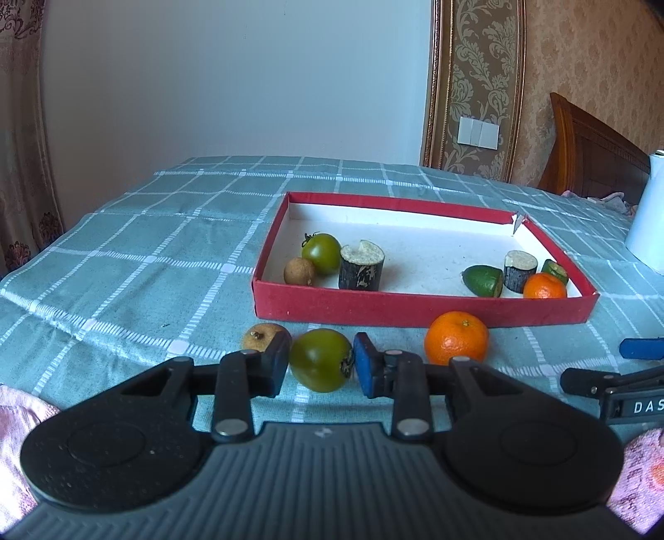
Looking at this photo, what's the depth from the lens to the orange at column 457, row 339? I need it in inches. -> 6.6
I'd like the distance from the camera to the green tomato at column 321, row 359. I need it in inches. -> 6.0
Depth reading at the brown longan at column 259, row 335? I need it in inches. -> 6.8
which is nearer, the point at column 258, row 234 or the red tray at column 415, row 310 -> red tray at column 415, row 310
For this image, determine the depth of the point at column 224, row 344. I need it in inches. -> 7.7
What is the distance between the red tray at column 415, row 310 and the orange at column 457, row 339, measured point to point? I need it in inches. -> 1.6
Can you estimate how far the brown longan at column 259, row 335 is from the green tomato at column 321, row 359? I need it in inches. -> 1.6
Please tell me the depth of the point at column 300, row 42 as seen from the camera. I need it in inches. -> 27.6
